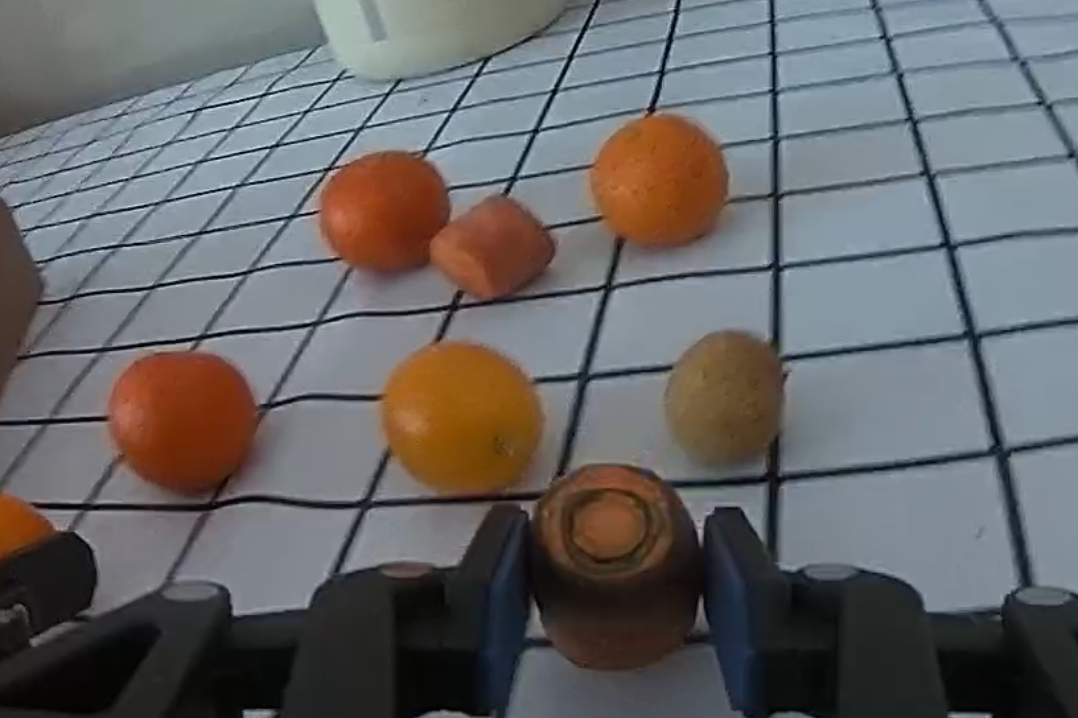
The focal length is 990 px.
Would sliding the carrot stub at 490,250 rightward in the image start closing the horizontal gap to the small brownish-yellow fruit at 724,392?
Yes.
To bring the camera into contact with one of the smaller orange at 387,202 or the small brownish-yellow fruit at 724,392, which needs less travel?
The small brownish-yellow fruit.
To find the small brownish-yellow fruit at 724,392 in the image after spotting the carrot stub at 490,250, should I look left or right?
Right.
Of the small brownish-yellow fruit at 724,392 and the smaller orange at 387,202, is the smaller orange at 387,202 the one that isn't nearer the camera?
Yes.
